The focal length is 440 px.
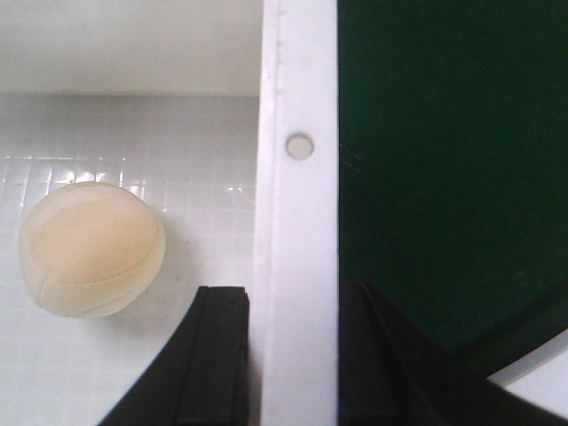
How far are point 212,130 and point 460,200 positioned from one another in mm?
202

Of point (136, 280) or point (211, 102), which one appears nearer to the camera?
point (136, 280)

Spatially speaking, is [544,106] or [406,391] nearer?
[406,391]

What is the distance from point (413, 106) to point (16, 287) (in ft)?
1.107

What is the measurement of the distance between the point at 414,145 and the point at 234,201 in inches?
6.32

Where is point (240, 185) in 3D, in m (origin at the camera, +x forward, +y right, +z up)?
(0.325, -0.031, 0.010)

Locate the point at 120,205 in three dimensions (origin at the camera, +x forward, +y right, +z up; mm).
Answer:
(266, -98, -3)

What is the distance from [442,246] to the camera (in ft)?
1.083

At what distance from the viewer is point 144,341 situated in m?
0.300

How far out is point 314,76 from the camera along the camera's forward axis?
0.100 m

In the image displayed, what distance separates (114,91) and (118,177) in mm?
67

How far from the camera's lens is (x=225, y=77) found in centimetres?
31.4

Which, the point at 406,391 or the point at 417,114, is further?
the point at 417,114

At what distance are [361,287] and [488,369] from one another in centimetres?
25.5

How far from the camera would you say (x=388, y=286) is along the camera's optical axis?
325 millimetres

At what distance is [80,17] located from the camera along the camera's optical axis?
26.3 cm

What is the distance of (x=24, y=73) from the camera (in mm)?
325

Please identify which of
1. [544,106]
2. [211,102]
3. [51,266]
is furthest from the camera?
[544,106]

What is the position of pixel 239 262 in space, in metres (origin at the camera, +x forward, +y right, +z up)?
(0.311, -0.031, -0.044)

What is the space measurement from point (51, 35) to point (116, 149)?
8.7 centimetres

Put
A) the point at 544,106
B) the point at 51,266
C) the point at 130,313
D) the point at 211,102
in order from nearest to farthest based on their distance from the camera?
the point at 51,266 < the point at 130,313 < the point at 211,102 < the point at 544,106

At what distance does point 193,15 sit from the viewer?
25.5 centimetres

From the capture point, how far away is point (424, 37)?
0.405 metres
